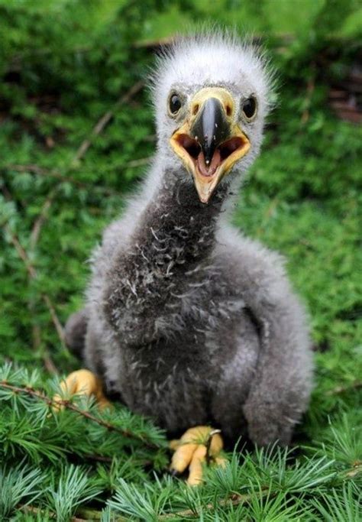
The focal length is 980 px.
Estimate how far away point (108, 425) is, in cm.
50.7
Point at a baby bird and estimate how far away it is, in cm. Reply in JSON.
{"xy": [197, 272], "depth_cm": 51.0}
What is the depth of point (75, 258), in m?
0.686
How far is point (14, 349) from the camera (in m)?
0.611
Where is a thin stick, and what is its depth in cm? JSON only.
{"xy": [33, 277], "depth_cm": 64.9}
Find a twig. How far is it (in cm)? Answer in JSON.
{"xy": [32, 302], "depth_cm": 64.3}
